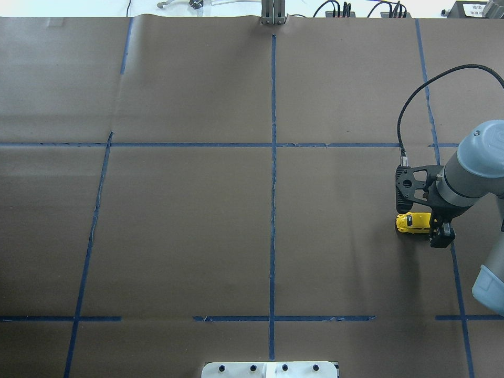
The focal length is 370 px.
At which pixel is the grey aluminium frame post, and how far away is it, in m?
(273, 12), 0.991 m
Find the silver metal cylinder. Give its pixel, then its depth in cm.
(493, 9), 107.6 cm
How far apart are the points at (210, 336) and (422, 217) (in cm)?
50.4
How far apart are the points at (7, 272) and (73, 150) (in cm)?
30.2
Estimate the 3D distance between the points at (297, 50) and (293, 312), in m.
0.675
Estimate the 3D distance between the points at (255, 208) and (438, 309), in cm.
44.5
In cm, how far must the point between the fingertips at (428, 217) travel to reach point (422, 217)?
1.3
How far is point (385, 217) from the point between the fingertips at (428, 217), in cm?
9.7
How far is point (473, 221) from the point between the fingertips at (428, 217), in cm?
14.3
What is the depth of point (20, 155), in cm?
88.2
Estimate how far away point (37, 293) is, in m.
0.765
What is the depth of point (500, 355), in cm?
73.6
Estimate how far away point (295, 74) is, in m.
0.974
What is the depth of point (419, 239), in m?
0.819
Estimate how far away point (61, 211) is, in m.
0.831
